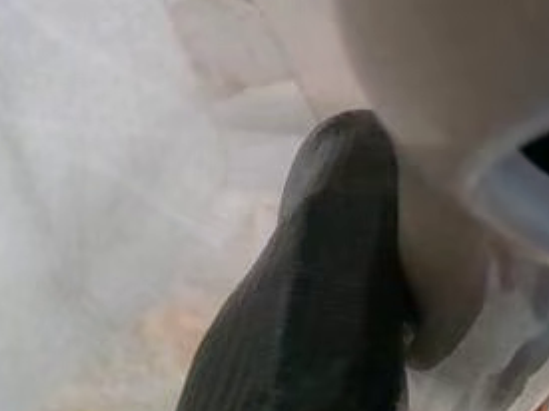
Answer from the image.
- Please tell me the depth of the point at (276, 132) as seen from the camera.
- Its depth is about 0.907 m.
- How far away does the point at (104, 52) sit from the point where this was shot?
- 0.872 m from the camera.
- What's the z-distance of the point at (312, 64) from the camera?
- Around 0.943 m.
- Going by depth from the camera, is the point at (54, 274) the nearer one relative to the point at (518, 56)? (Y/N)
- N
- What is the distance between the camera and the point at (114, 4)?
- I'd estimate 0.888 m.
